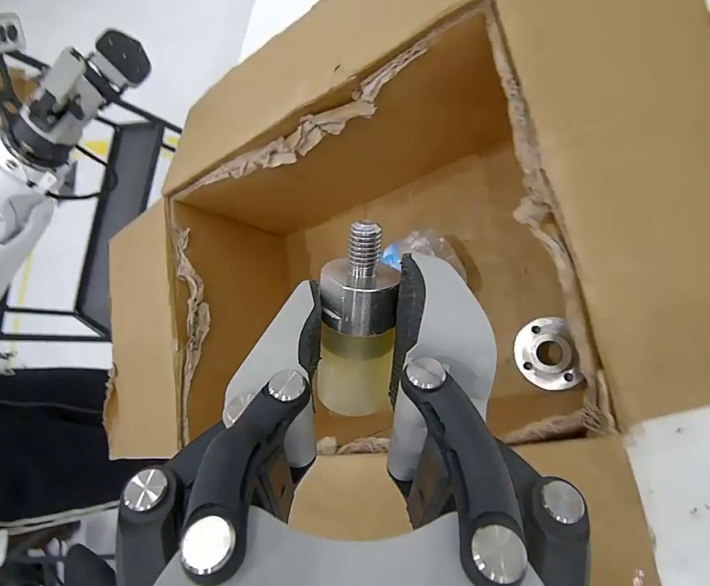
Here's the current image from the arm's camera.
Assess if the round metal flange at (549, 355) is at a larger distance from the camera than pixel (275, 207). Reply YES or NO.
NO.
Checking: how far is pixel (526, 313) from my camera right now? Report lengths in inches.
It's about 13.3 in away.
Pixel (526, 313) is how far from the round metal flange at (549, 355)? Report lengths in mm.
Approximately 40 mm.
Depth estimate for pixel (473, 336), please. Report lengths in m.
Roughly 0.092 m from the viewpoint.
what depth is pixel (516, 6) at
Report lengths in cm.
Looks like 20.7 cm.
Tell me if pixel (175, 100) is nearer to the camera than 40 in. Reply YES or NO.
NO.
